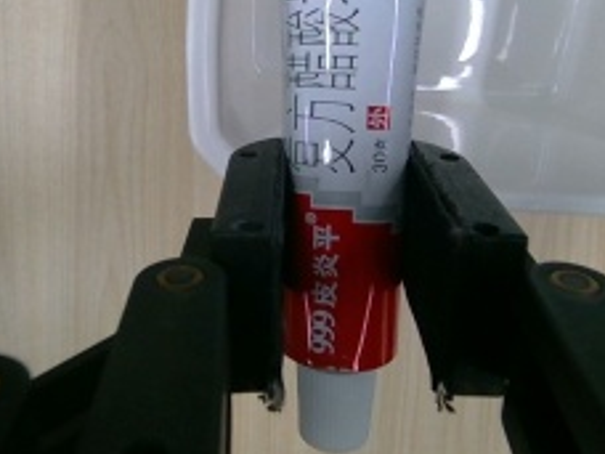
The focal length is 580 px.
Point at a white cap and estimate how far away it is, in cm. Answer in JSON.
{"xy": [335, 394], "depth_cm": 9.6}
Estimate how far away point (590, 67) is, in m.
0.272
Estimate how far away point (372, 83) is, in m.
0.085
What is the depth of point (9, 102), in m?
0.255
